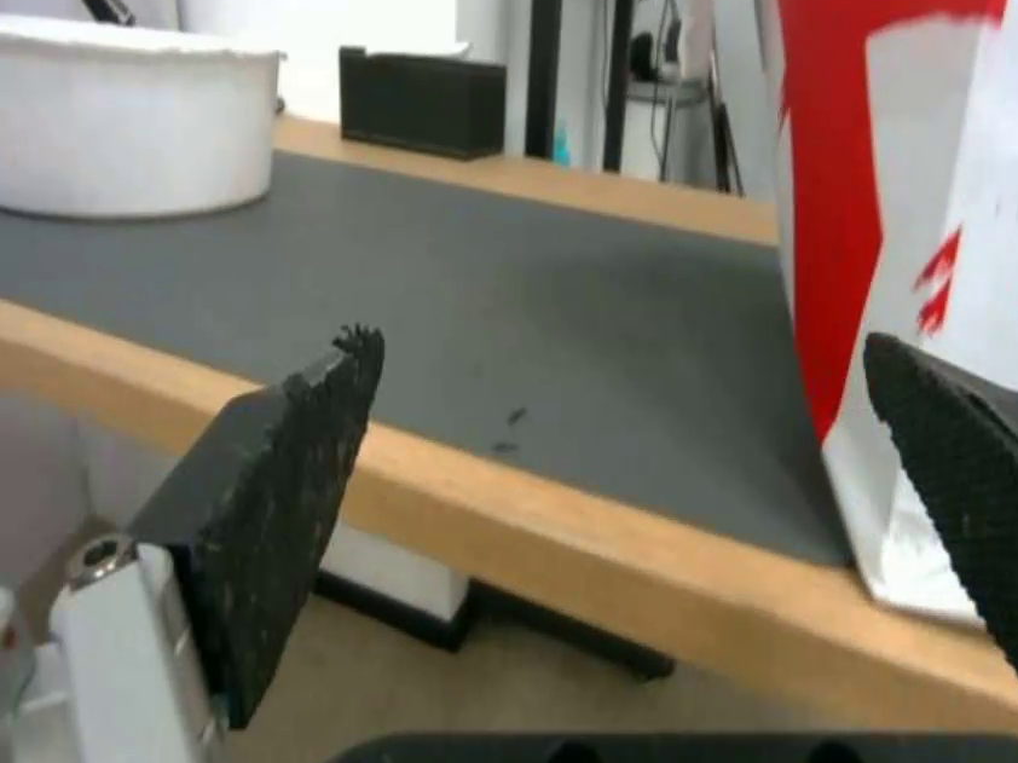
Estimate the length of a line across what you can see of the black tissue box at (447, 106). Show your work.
Actual span ≈ 22.8 cm
Endpoints: (342, 94), (505, 114)
Span in the image = sqrt((505 - 342)^2 + (114 - 94)^2) = 164 px
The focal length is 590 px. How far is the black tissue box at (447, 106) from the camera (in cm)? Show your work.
Distance = focal length * actual span / span in the image = 590 * 22.8 / 164 = 82.0 cm
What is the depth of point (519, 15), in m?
1.079
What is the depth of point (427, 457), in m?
0.226
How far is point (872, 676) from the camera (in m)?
0.169
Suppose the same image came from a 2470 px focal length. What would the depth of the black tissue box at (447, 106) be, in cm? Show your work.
Distance = focal length * actual span / span in the image = 2470 * 22.8 / 164 = 343.4 cm
